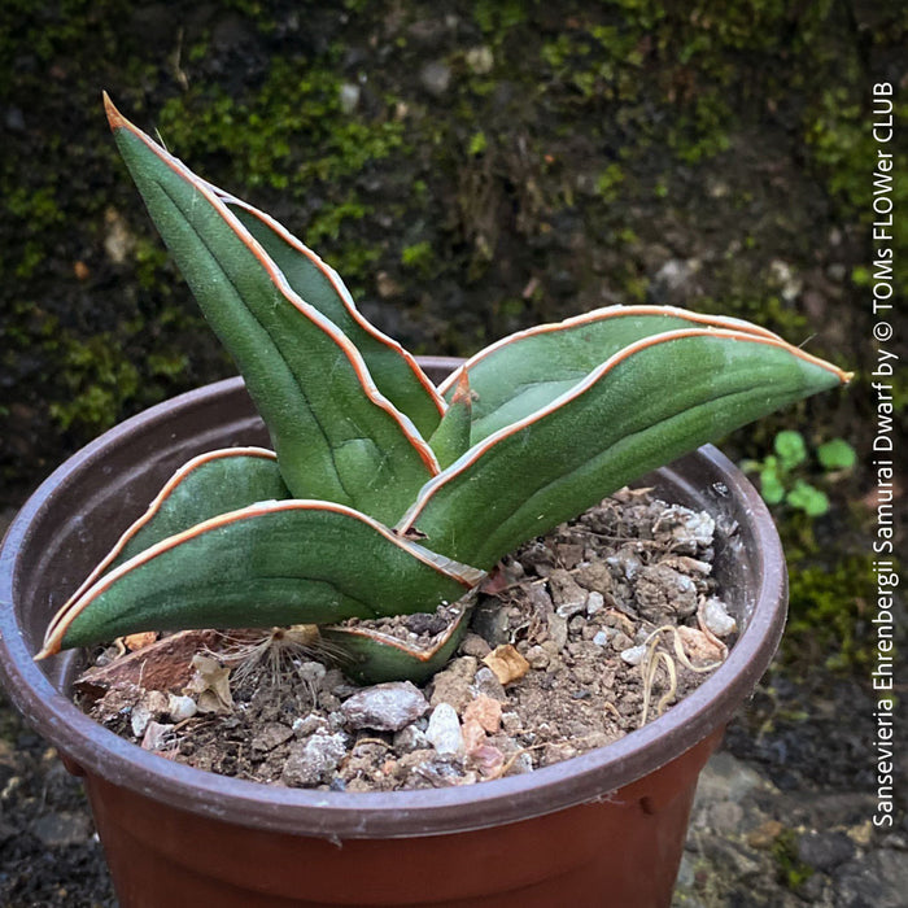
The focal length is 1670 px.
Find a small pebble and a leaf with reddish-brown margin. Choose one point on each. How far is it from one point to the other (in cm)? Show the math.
Small pebble: pixel (385, 706), depth: about 22.3 cm
Leaf with reddish-brown margin: pixel (607, 437), depth: about 22.0 cm
Difference across the image: about 4.6 cm
Depth difference = 22.3 - 22.0 = 0.3 cm
Distance = sqrt(difference across the image^2 + depth difference^2) = sqrt(4.6^2 + 0.3^2) = 4.6 cm
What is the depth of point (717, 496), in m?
0.258
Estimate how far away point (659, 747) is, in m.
0.206
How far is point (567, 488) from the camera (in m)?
0.224
